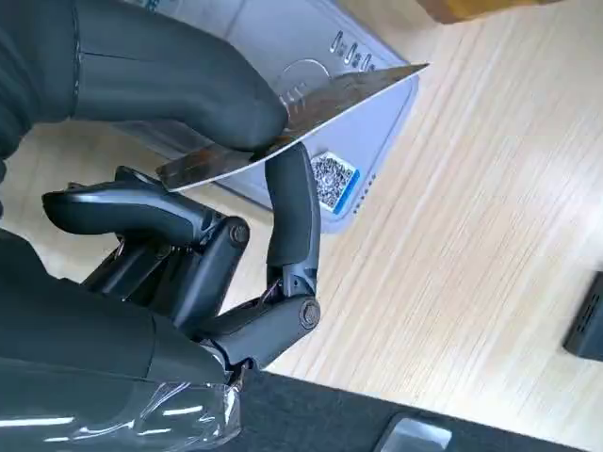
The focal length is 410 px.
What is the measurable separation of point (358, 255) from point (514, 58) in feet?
0.481

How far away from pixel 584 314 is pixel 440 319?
0.456 ft

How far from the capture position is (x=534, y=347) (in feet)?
1.063

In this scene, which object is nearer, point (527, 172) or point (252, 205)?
point (252, 205)

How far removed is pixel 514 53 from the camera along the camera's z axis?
241 millimetres

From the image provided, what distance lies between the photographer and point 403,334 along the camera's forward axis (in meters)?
0.267

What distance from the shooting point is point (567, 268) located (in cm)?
31.4

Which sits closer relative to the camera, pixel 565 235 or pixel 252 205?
pixel 252 205

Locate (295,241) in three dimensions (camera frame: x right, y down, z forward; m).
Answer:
(-0.002, 0.005, 0.132)

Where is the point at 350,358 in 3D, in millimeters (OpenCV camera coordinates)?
(30, 83, 255)

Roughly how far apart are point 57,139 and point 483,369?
31.3cm

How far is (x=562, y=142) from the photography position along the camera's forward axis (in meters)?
0.275

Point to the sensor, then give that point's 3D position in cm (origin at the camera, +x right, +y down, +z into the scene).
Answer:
[336,141], at (1.5, -3.8, 18.4)

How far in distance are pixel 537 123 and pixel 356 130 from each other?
0.146 metres

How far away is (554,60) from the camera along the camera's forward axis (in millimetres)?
253

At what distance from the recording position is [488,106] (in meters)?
0.244

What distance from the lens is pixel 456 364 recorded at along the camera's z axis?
0.295m

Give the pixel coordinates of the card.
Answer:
[297, 121]
